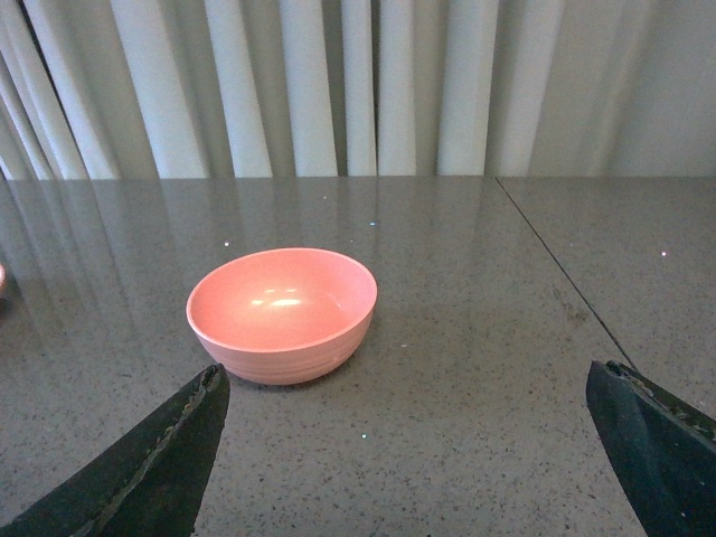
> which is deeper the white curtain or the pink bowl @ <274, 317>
The white curtain is further away.
